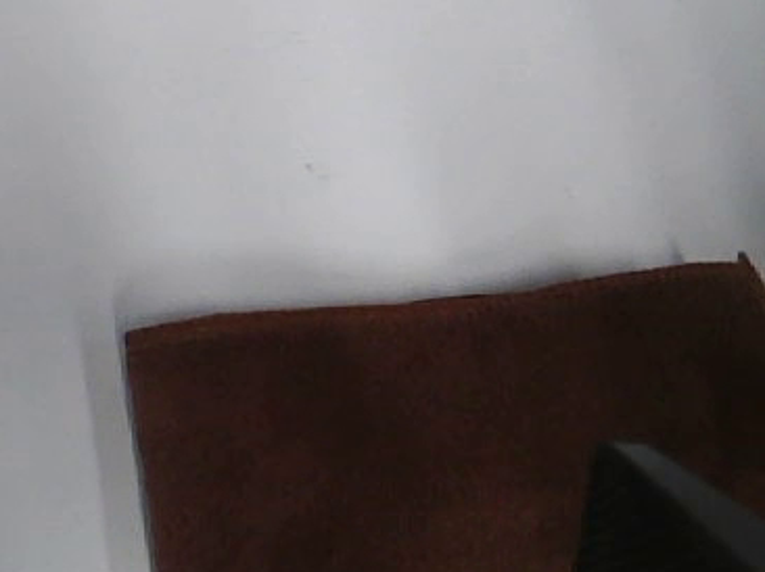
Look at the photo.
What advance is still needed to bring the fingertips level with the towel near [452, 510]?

Approximately 11.2 centimetres

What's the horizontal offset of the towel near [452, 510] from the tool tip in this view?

4.9 centimetres to the right

